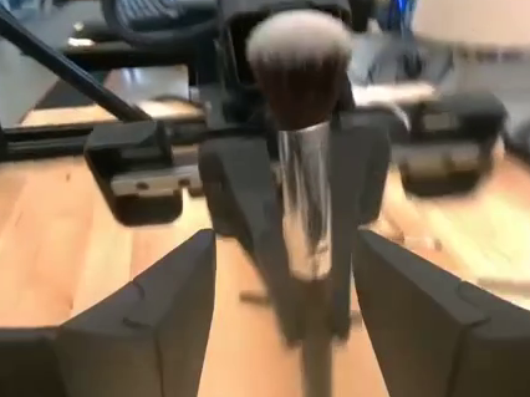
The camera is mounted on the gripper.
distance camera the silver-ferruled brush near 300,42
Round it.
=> 9 centimetres
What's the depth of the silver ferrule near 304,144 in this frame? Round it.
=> 11 centimetres
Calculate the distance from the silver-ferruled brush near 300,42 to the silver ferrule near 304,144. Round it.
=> 3 centimetres
